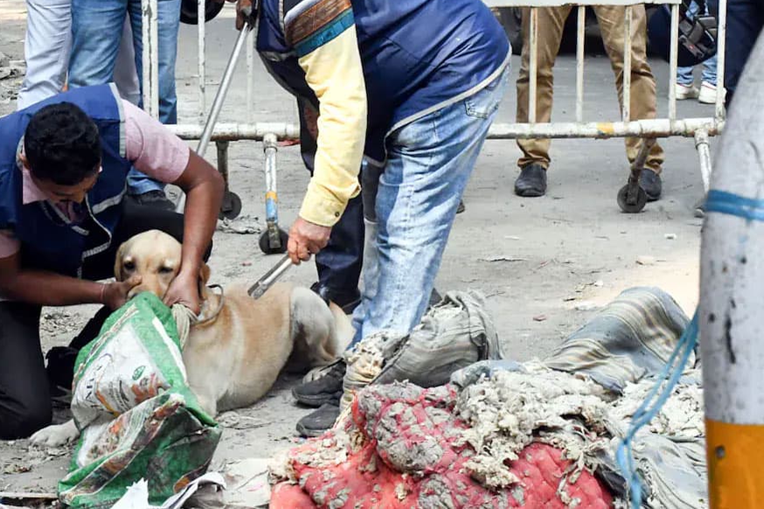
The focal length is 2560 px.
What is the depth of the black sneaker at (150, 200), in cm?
1209.0
